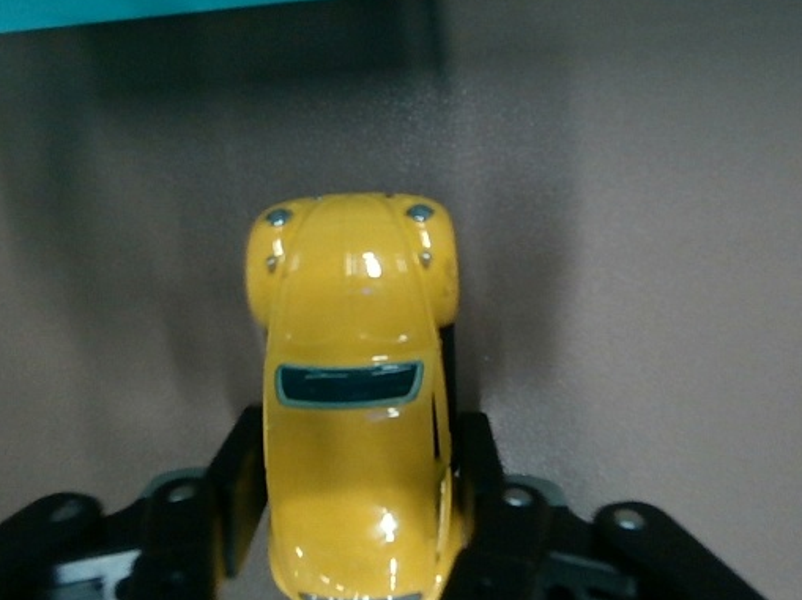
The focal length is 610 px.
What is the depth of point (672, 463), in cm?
16.8
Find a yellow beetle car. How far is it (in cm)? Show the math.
Position in the image: (355, 385)
Edges: (263, 402), (449, 398)
Size in the image = sqrt((449 - 263)**2 + (402 - 398)**2) = 186 px
Physical size ~ 4.0 cm
Depth = focal length * physical size / size in the image = 610 * 4.0 / 186 = 13.1 cm
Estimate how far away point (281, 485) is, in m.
0.129
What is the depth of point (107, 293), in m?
0.160
